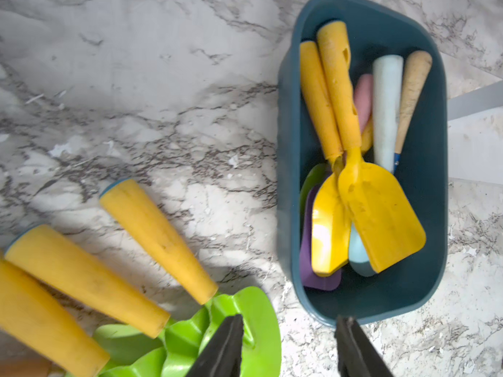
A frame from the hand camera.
Prompt: Which sideways direction, as seen in the image, moves the gripper toward the yellow shovel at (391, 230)?
(A) left
(B) right
Response: (B)

Prompt: To back off from the dark teal plastic storage box at (383, 32), should the gripper slide right or left?
(A) left
(B) right
Response: (A)

Prompt: To put the yellow shovel at the dark teal plastic storage box at (383, 32), which way in the frame must it move? Select up or down.
(A) up
(B) down
Response: (A)

